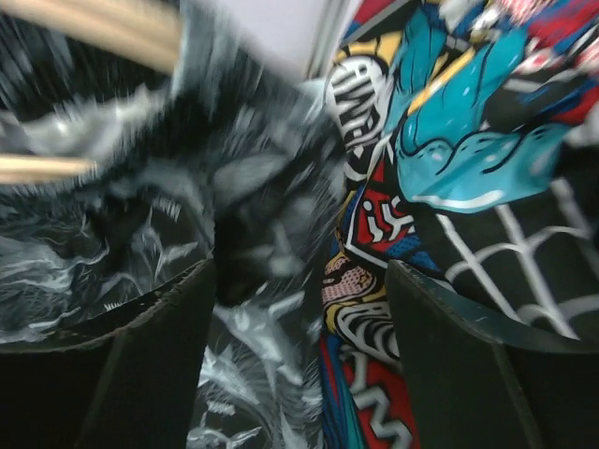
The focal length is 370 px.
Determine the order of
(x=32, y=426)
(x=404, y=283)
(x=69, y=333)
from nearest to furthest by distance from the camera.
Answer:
1. (x=32, y=426)
2. (x=69, y=333)
3. (x=404, y=283)

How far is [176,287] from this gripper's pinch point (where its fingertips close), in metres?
0.054

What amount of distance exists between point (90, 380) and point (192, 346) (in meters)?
0.058

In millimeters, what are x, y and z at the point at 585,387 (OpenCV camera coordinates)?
(38, 22, 48)

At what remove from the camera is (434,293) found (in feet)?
0.337

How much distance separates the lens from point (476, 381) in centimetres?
7.2

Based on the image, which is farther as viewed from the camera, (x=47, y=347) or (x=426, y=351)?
(x=426, y=351)

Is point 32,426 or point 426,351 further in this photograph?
point 426,351

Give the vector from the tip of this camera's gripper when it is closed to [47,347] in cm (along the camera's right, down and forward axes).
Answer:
(-4.4, 0.5, -8.6)

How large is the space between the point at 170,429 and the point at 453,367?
3.03 inches

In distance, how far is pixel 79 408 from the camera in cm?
6.1

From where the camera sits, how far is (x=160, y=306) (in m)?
0.094

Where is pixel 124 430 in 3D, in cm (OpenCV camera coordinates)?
(-3.8, 4.4, 7.6)

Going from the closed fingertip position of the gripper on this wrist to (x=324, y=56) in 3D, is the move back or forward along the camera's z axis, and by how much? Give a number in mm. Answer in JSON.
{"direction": "forward", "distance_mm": 592}

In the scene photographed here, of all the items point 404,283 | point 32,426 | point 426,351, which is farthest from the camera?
point 404,283

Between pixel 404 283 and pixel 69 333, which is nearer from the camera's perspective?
pixel 69 333

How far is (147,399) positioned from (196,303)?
0.131ft

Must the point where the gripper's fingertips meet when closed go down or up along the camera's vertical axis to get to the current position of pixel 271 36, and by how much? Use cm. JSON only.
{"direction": "up", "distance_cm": 35.2}

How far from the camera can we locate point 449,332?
8.5 centimetres

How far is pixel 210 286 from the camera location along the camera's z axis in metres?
0.140

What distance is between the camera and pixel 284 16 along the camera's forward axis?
636mm

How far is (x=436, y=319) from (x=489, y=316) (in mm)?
12

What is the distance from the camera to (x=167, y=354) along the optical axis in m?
0.097

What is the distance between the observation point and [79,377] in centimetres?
5.9

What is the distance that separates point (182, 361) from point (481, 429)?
0.081m

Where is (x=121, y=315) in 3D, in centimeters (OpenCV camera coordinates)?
(-4.4, 2.3, 8.8)
